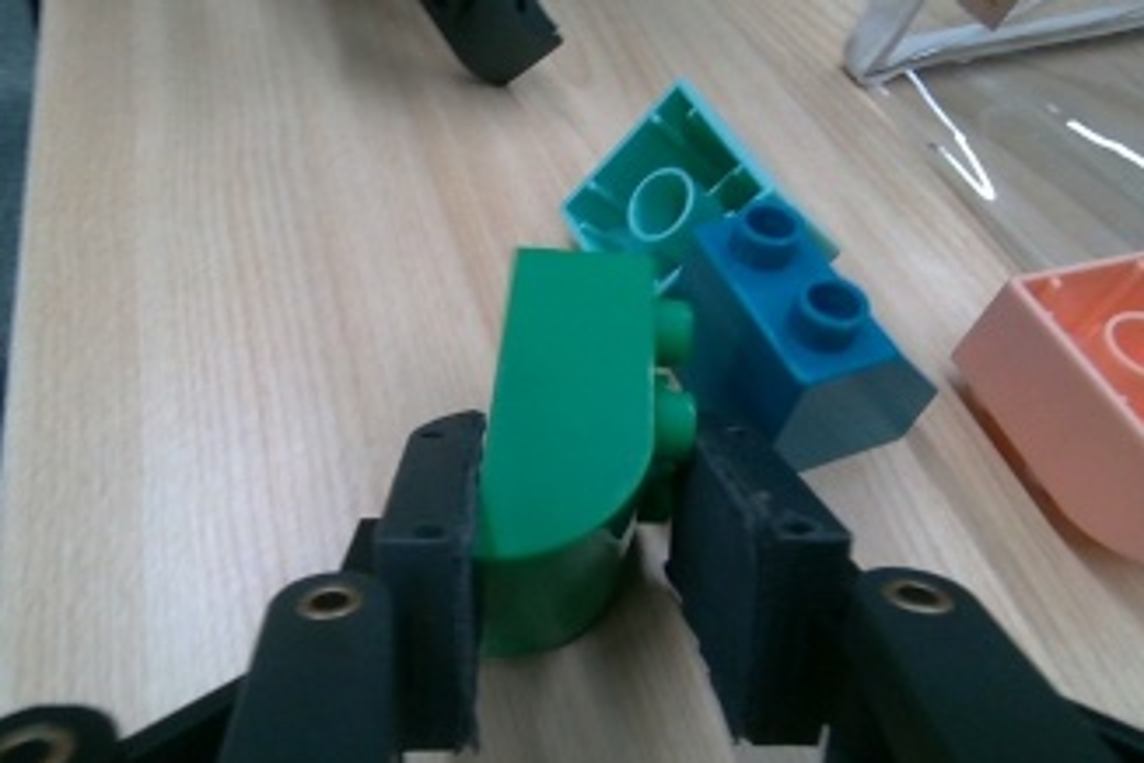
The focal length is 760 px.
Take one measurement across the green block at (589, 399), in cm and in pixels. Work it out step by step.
Physical size ≈ 5.2 cm
Opposite edges: (577, 636), (598, 252)
Size in the image = sqrt((598 - 577)^2 + (636 - 252)^2) = 385 px
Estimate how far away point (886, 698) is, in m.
0.059
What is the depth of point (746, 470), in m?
0.078
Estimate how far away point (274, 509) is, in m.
0.118
